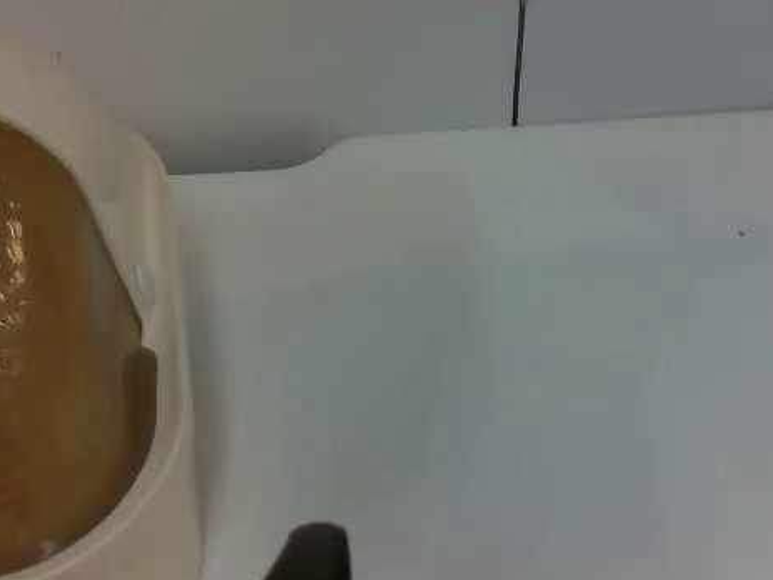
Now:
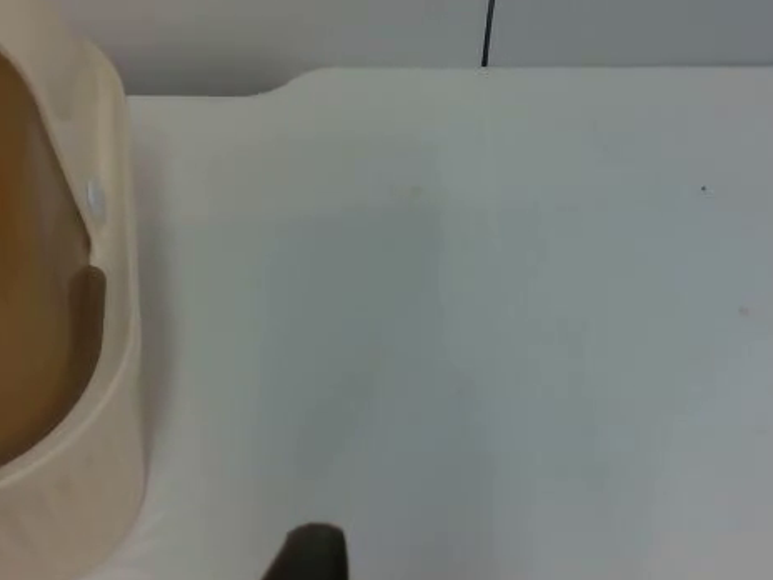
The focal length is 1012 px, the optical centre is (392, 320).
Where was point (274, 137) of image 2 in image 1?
[312, 206]
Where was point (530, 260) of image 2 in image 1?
[571, 311]
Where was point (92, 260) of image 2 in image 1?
[144, 342]
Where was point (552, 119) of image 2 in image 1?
[584, 170]
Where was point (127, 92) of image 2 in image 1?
[169, 172]
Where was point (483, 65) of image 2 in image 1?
[513, 125]
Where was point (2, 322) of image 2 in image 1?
[61, 408]
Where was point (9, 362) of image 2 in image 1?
[68, 446]
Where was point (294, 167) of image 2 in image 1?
[333, 234]
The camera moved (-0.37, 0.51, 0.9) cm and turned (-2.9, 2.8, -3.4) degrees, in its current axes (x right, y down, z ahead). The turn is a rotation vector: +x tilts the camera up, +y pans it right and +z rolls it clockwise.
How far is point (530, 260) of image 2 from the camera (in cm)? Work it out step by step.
Match in image 1: (571, 311)
Lens distortion: small
With the camera's turn undone = (571, 311) rotated by (2.9, -2.8, 3.4) degrees = (522, 269)
Shift in y = 269 - 260 = 9 px, too small to triangulate
Estimated depth ≈ 59.8 cm
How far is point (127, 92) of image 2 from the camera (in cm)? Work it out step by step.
Match in image 1: (169, 172)
Lens distortion: small
With the camera's turn undone = (169, 172) rotated by (2.9, -2.8, 3.4) degrees = (125, 102)
Shift in y = 102 - 92 = 10 px
Pixels from centre = 102 - 320 = -218 px
Depth = (focal length * move down - pixels from centre * move ahead) / shift = (1012 * 0.51 - (-218) * 0.9) / 10 = (516.12 - (-196.2)) / 10 = 712.32 / 10 = 71.2 cm
